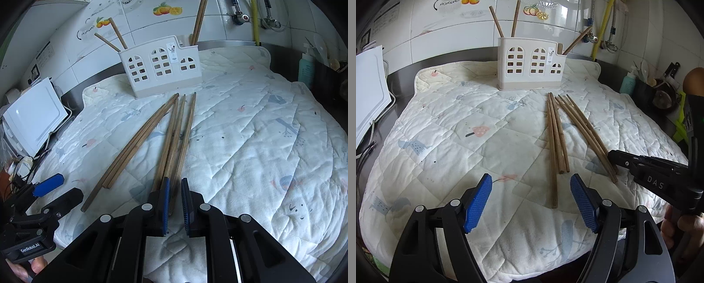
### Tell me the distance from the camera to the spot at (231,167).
About 0.131 m.

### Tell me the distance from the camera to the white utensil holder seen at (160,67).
About 0.280 m.

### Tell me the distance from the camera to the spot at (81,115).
About 0.417 m.

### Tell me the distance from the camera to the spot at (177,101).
About 0.263 m.

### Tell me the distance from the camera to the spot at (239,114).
About 0.188 m.

